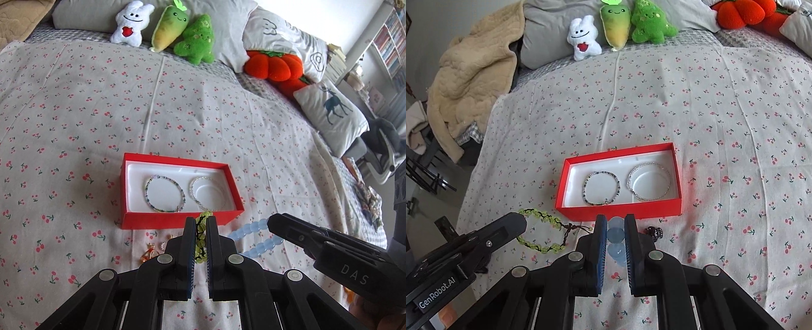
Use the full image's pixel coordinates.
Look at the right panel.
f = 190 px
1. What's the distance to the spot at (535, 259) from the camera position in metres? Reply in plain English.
The distance from the camera to the spot at (535, 259) is 0.28 m.
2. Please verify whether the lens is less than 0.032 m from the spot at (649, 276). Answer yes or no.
No.
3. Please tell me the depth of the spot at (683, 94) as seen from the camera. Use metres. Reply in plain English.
The z-distance from the camera to the spot at (683, 94) is 0.38 m.
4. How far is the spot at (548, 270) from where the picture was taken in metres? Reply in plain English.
Measured from the camera, the spot at (548, 270) is 0.07 m away.
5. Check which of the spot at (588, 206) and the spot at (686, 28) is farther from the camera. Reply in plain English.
From the camera's viewpoint, the farther of the spot at (588, 206) and the spot at (686, 28) is the spot at (686, 28).
